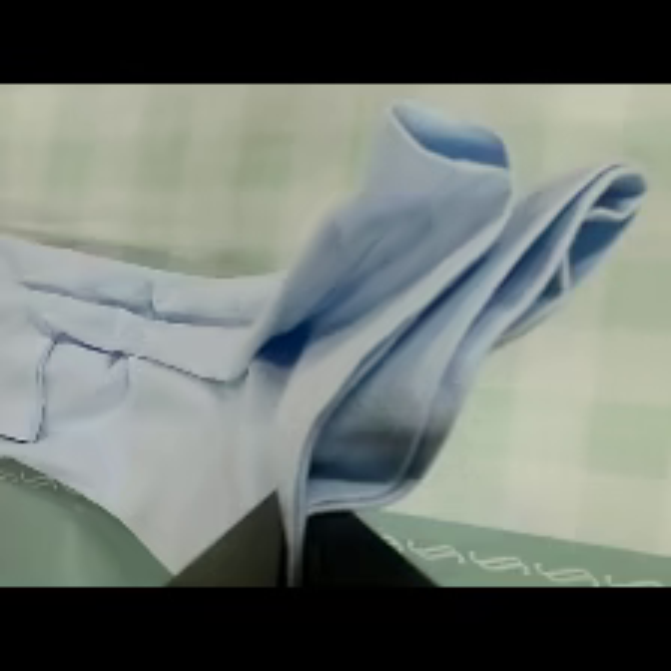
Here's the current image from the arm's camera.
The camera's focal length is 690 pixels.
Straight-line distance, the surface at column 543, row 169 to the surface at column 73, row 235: 33cm.
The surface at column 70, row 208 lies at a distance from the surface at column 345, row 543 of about 43cm.
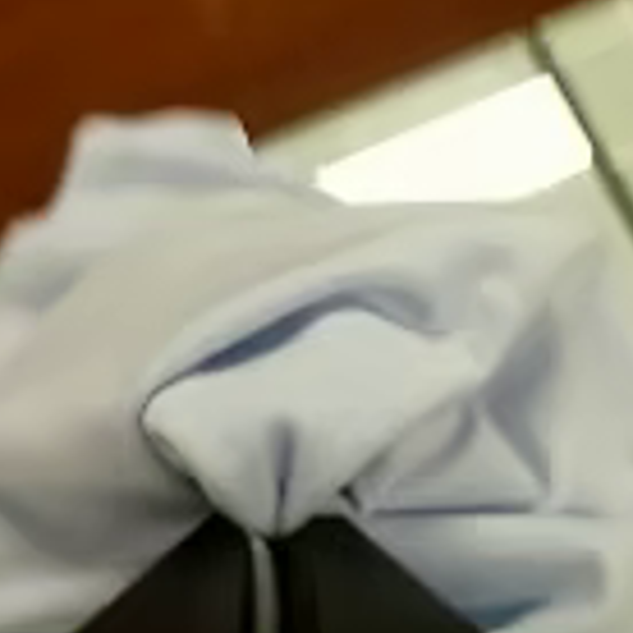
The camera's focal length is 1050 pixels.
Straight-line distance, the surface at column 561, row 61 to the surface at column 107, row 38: 21cm.
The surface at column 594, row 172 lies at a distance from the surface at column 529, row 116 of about 4cm.
